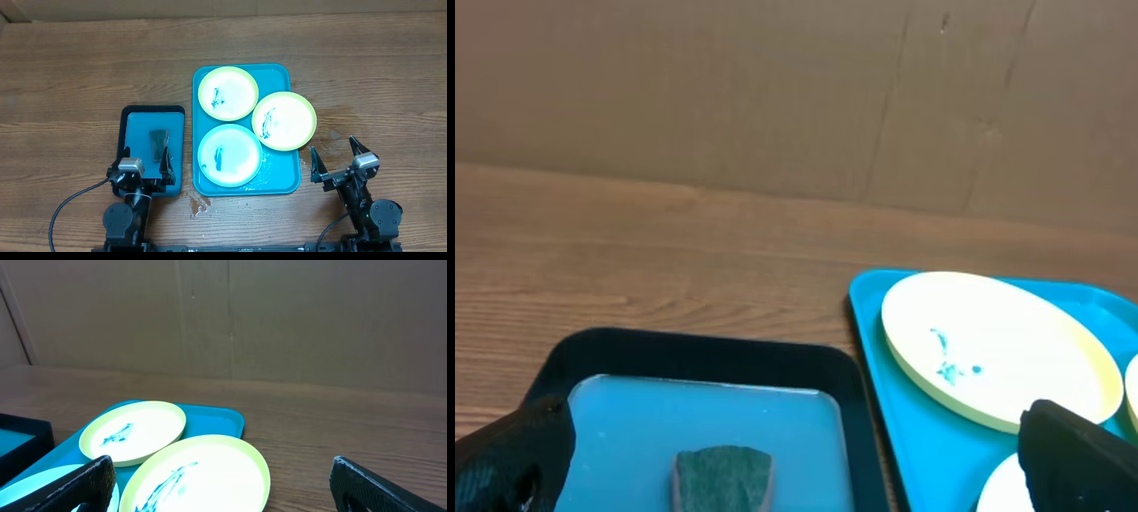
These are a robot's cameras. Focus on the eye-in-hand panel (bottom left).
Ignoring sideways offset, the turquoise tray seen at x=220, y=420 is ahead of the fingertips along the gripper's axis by 313 millimetres.
